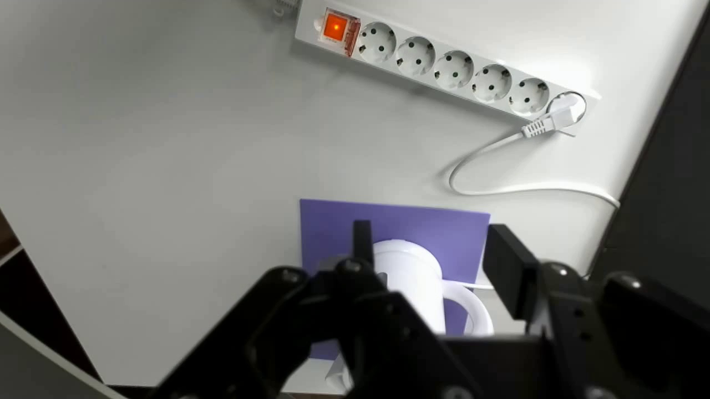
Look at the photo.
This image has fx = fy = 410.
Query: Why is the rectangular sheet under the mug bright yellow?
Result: The sheet under the mug is purple, not yellow.
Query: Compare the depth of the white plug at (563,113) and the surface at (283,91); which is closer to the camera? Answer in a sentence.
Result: The white plug at (563,113) is in front.
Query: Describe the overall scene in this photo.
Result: A pale tabletop is seen from above, with a white power strip near the top that has a lit switch and one cord plugged in. Below it, a white mug is over a purple rectangle. Black gripper parts cover much of the bottom of the view.
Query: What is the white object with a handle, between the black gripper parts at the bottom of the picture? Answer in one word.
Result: Mug
